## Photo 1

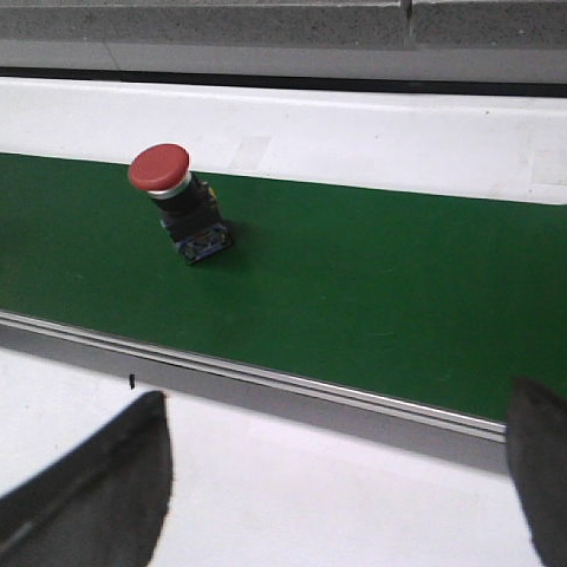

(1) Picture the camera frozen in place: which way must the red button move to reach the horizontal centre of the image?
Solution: right
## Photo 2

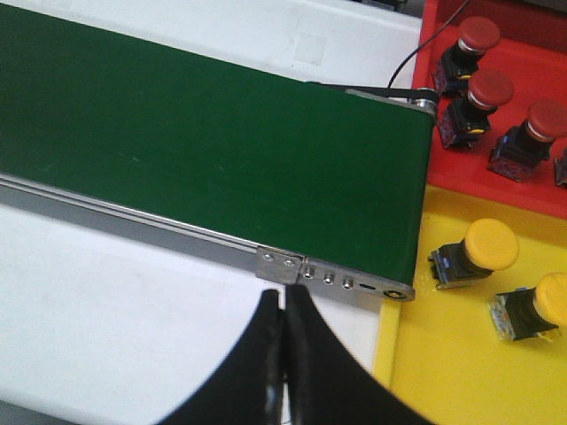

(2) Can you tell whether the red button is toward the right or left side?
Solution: right
